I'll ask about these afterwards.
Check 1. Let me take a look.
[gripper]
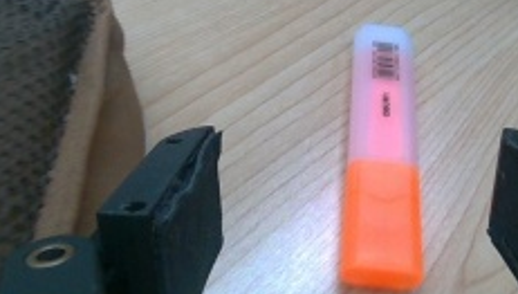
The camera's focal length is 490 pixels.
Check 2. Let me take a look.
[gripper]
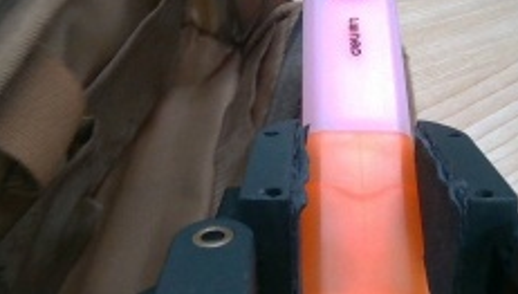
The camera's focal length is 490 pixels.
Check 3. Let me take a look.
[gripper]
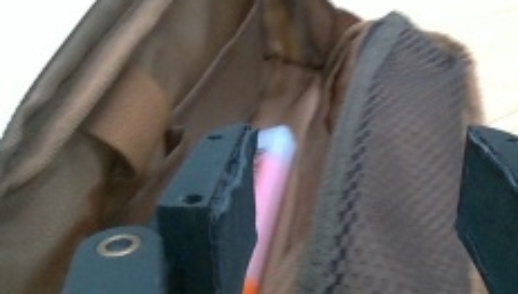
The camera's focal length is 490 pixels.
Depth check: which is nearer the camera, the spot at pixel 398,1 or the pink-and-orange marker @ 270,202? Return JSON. {"result": "pink-and-orange marker @ 270,202"}
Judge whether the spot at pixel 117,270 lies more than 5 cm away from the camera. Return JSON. {"result": true}
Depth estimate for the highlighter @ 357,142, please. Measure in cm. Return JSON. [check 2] {"result_cm": 9.2}
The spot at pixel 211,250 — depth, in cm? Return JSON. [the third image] {"result_cm": 8.0}
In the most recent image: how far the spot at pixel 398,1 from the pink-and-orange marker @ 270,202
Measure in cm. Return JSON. {"result_cm": 20.8}
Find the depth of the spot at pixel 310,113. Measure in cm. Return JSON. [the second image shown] {"result_cm": 9.9}
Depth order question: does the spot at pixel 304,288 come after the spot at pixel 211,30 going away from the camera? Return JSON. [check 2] {"result": false}
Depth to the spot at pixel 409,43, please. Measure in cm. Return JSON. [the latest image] {"result_cm": 20.8}
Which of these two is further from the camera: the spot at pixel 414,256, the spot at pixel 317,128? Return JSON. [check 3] {"result": "spot at pixel 317,128"}
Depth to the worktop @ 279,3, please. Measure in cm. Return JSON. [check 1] {"result_cm": 24.5}
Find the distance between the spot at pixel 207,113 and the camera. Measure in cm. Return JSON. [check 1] {"result_cm": 19.7}
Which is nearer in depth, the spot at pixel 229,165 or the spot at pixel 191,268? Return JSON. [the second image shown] {"result": "spot at pixel 191,268"}
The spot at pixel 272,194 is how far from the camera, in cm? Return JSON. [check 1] {"result_cm": 17.1}
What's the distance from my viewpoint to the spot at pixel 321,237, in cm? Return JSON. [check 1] {"result_cm": 15.9}
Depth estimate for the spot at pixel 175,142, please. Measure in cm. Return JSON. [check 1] {"result_cm": 10.2}
